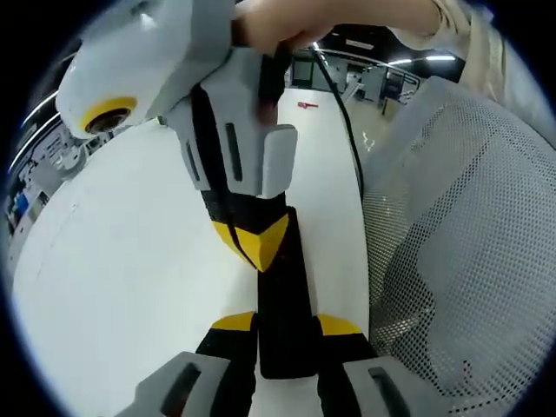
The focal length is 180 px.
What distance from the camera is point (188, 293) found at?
5.13 inches

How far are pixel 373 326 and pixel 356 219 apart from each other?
0.116 m

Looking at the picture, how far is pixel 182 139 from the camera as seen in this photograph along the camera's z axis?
92 millimetres

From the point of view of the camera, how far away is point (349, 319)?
0.123 m

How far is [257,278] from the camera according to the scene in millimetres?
137

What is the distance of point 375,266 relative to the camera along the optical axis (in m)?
0.167

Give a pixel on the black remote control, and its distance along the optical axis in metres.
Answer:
[284,295], 0.123 metres

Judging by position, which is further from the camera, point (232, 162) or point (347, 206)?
point (347, 206)

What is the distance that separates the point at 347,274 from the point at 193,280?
13.4 cm

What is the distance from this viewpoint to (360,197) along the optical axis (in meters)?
0.240

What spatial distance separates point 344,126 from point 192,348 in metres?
0.557

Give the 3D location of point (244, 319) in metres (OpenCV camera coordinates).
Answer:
(-0.024, 0.053, 0.091)

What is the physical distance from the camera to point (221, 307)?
12.5 cm

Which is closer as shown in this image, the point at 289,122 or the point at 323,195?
the point at 323,195

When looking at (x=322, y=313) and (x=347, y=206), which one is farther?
(x=347, y=206)

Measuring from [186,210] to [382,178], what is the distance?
0.256m

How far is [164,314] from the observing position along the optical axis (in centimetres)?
11.4

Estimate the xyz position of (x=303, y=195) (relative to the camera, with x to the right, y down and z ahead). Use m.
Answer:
(0.019, -0.035, 0.220)
